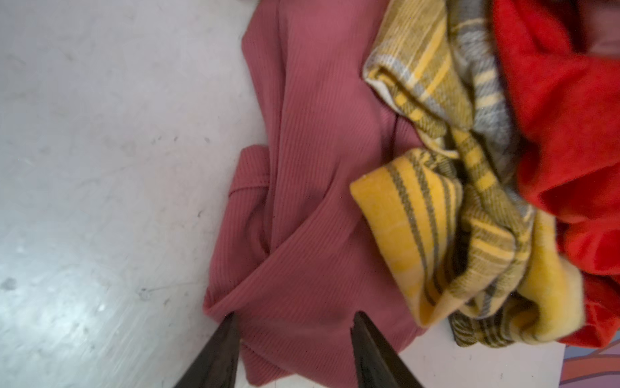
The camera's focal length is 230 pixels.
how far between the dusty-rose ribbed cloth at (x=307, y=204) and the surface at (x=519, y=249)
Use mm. roughly 94 mm
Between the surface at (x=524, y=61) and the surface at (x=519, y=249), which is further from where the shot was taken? the surface at (x=519, y=249)
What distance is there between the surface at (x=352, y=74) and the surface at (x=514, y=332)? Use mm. roughly 176 mm
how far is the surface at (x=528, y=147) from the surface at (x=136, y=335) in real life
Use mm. roughly 166 mm
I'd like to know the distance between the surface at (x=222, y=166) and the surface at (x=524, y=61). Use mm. roughly 113 mm
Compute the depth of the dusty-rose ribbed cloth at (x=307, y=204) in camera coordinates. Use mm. roughly 89 mm
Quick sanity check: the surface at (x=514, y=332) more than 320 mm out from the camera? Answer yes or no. no
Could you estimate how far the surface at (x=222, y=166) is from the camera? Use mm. roughly 101 mm
